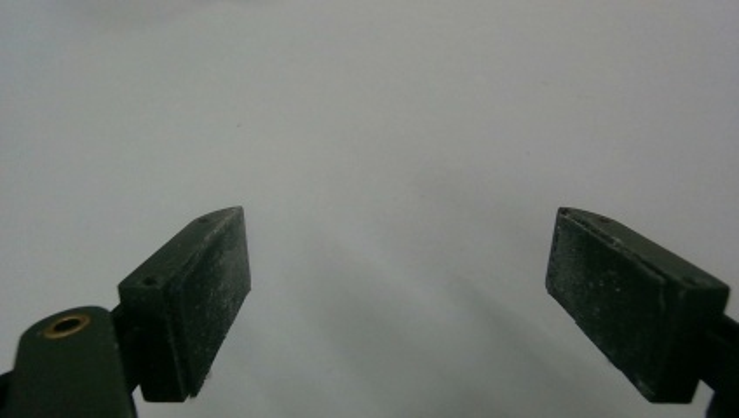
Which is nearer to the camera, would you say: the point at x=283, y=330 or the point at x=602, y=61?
point at x=283, y=330
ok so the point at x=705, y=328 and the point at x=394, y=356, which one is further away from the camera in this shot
point at x=394, y=356
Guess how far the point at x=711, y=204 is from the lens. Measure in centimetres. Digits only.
13.5
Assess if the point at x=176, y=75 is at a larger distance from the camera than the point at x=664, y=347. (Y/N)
Y
